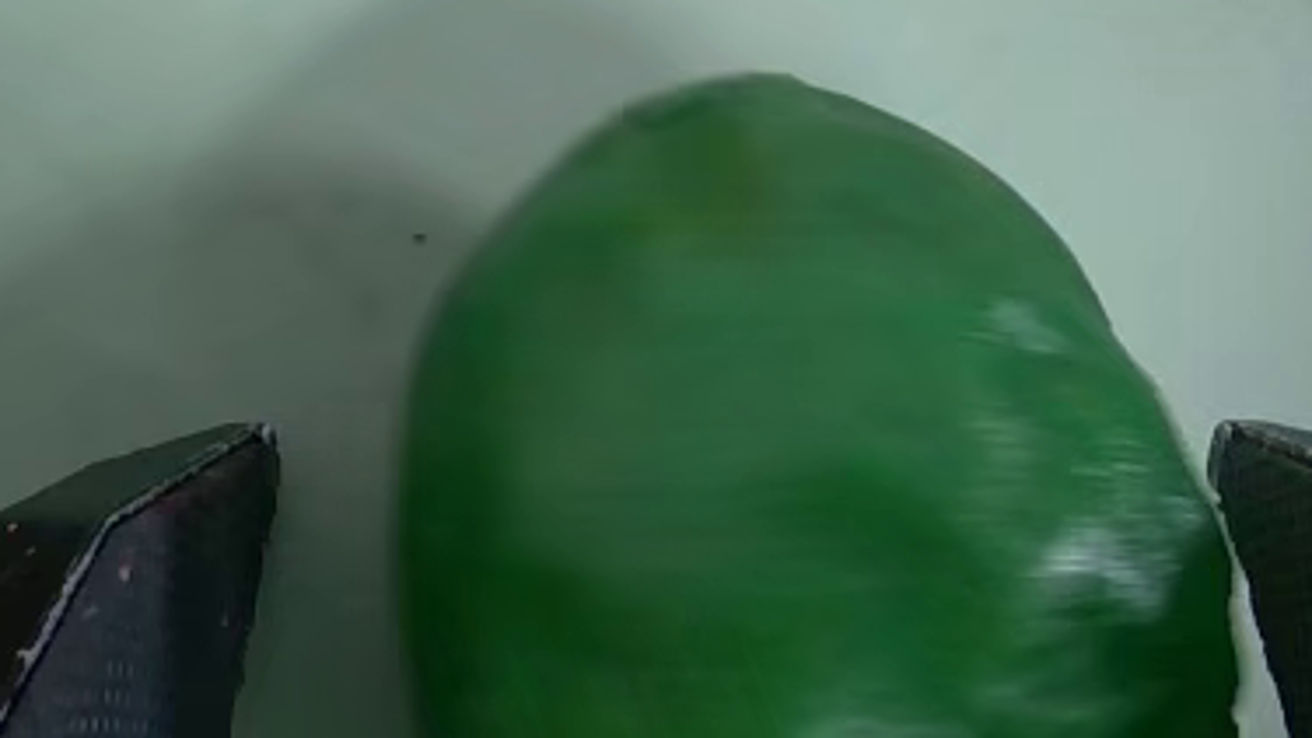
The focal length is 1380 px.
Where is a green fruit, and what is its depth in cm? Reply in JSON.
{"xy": [820, 645], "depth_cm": 7.2}
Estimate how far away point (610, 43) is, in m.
0.13
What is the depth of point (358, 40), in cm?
12.0
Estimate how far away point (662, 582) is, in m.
0.07
